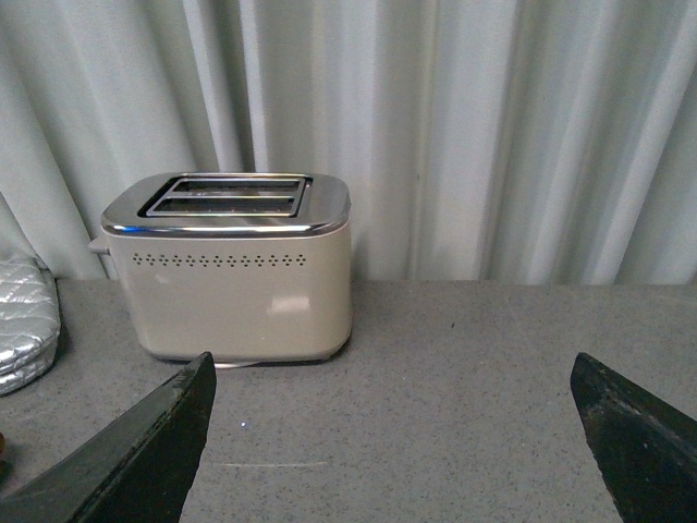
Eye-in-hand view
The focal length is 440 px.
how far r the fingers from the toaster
340 millimeters
